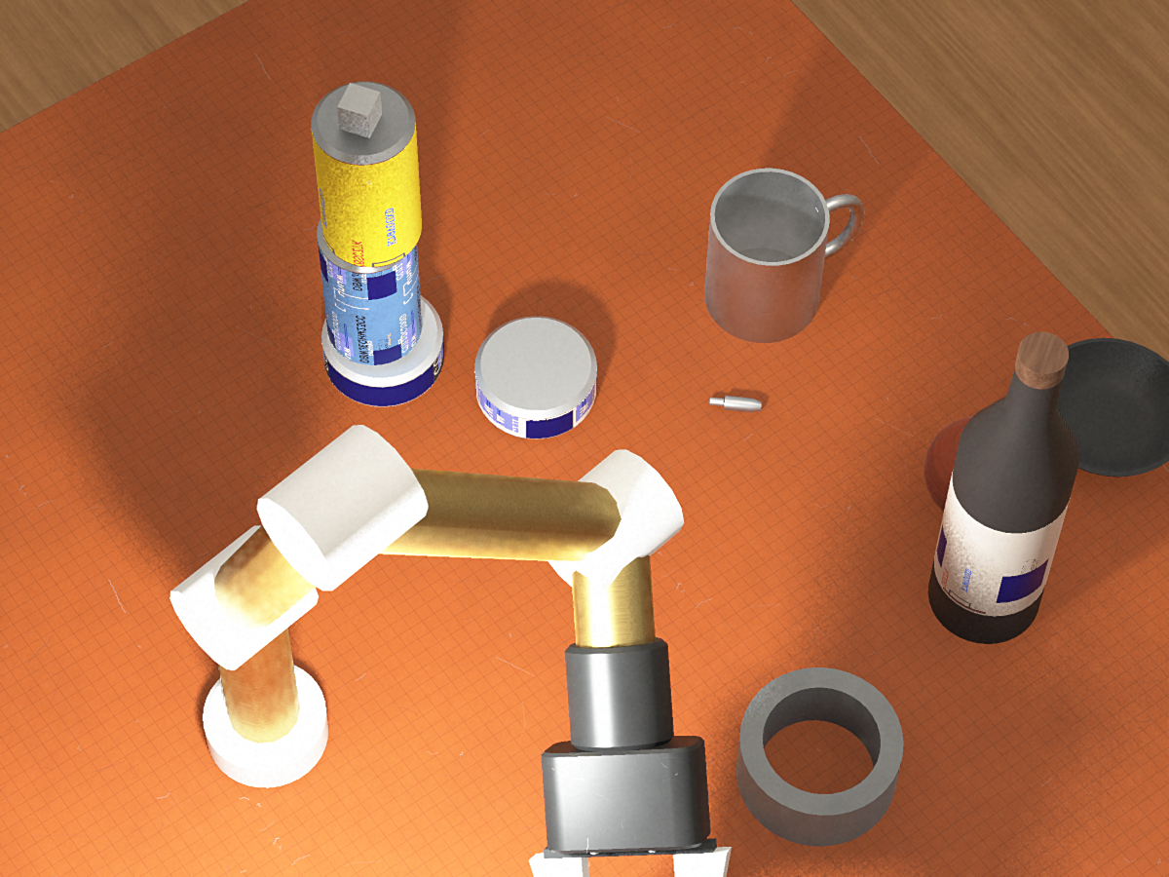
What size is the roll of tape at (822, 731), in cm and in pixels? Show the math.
Actual span: about 11.5 cm
Edges: (809, 845), (830, 668)
Span in the image = sqrt((830 - 809)^2 + (845 - 668)^2) = 178 px
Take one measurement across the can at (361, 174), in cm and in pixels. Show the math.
Actual span: about 6.5 cm
Edges: (316, 177), (418, 171)
Span in the image = sqrt((418 - 316)^2 + (177 - 171)^2) = 102 px
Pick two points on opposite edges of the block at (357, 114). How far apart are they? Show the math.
Actual span: about 2.9 cm
Edges: (352, 133), (366, 88)
Span in the image = sqrt((366 - 352)^2 + (133 - 88)^2) = 47 px
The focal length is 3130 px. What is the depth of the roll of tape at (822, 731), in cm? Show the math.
Depth = focal length * actual span / span in the image = 3130 * 11.5 / 178 = 202.2 cm
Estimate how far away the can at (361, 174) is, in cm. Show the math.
Depth = focal length * actual span / span in the image = 3130 * 6.5 / 102 = 199.5 cm
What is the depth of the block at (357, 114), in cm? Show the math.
Depth = focal length * actual span / span in the image = 3130 * 2.9 / 47 = 193.1 cm
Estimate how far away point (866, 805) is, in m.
1.988
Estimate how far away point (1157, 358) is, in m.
2.192
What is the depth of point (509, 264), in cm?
226.0
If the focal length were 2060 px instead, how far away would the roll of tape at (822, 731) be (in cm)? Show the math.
Depth = focal length * actual span / span in the image = 2060 * 11.5 / 178 = 133.1 cm
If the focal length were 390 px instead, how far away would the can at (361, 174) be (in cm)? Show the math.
Depth = focal length * actual span / span in the image = 390 * 6.5 / 102 = 24.9 cm
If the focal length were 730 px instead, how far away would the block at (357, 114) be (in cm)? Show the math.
Depth = focal length * actual span / span in the image = 730 * 2.9 / 47 = 45.0 cm
